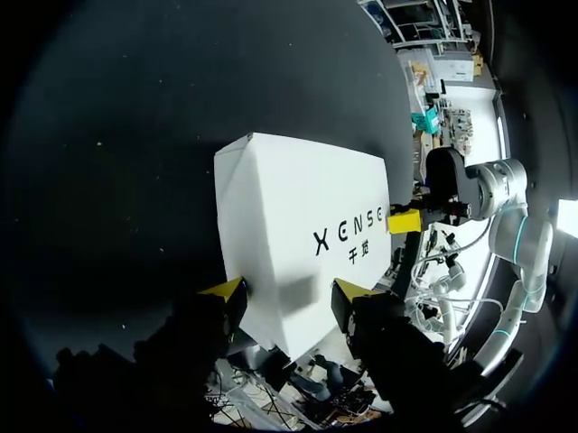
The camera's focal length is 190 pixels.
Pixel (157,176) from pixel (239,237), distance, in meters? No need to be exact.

It comes to 0.06 meters.

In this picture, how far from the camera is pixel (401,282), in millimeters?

Looks like 1111 millimeters.

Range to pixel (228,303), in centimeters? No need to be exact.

The camera is 8 centimeters from pixel (228,303).

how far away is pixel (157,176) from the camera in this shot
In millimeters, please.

Pixel (157,176) sits about 90 millimeters away.

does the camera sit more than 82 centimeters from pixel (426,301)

Yes

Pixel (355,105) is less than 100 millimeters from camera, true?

No

